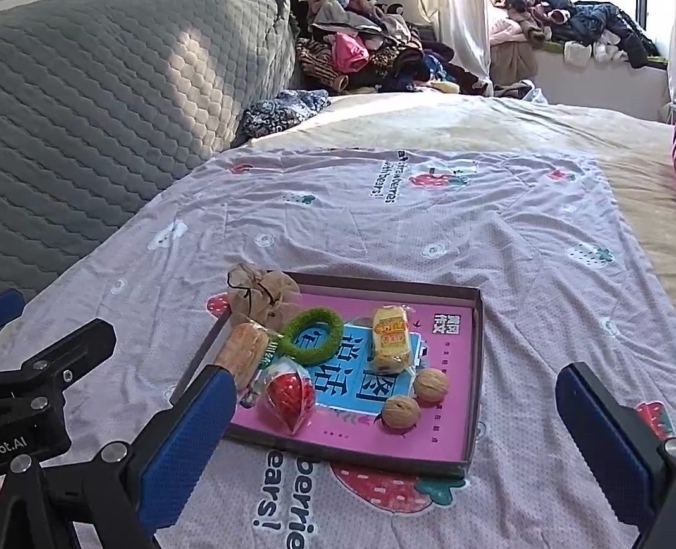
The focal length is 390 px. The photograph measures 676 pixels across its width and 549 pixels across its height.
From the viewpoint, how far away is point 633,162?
2.501 feet

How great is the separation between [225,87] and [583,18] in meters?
2.441

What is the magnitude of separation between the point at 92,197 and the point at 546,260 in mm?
911

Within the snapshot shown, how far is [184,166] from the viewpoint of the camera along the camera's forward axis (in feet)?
3.382

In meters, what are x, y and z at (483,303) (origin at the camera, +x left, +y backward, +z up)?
(-0.162, -0.415, -0.034)

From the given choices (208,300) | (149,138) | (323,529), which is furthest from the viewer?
(149,138)

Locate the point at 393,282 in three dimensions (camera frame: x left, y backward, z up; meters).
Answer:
(-0.068, -0.476, -0.010)

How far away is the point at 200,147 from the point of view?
1085 millimetres

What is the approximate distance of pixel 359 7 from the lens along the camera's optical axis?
1.710m

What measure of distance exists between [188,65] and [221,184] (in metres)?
0.496

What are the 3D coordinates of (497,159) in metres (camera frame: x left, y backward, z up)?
(-0.357, -0.803, 0.263)

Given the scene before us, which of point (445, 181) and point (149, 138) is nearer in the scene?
point (445, 181)

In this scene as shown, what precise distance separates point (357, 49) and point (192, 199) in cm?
119.9

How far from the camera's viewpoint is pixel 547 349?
381 mm

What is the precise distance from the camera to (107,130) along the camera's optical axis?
2.522 feet

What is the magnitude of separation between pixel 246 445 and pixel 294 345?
0.448 feet

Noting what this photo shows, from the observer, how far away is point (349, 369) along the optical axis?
1.351 feet

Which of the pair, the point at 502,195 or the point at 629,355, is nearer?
the point at 629,355

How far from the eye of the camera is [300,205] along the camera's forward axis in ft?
2.321

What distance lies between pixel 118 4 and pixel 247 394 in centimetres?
105.5

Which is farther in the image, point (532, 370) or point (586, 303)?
point (586, 303)

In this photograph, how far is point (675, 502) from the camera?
0.135ft

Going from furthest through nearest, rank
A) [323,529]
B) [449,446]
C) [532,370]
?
[532,370] → [449,446] → [323,529]
